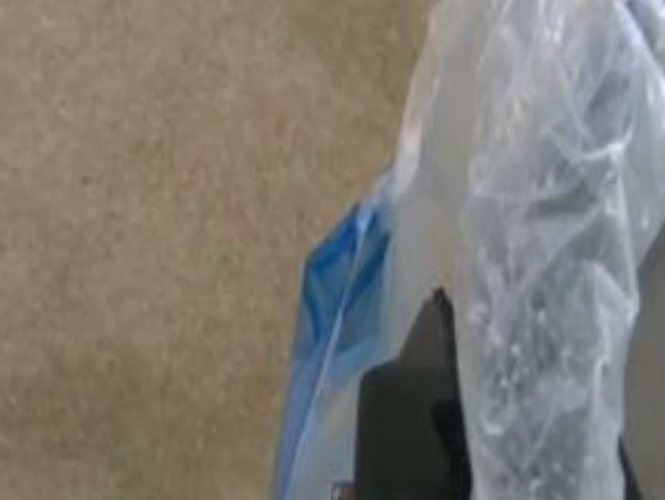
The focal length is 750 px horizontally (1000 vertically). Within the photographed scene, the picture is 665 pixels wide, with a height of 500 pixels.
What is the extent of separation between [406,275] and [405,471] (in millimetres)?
58

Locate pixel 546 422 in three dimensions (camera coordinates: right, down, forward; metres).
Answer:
(0.027, 0.016, 0.090)

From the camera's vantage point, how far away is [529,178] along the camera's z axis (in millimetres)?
96

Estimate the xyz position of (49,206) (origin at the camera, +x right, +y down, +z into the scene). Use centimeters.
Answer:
(-16.4, -1.8, 45.8)

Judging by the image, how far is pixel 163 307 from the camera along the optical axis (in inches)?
17.51

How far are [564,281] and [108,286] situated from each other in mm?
386

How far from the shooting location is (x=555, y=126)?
0.097 metres

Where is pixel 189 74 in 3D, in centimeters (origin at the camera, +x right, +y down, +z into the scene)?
(-9.1, -8.5, 51.2)

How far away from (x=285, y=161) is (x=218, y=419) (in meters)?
0.141

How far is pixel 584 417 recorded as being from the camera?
9.0 centimetres

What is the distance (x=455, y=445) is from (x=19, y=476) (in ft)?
1.120

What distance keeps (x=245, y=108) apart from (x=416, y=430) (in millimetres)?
410

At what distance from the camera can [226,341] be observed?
44.3 centimetres

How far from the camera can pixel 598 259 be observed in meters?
0.092

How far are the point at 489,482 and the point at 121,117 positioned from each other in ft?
1.422

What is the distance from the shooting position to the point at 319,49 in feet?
1.768

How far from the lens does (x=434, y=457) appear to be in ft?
0.366

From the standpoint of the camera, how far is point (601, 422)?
9.1 centimetres
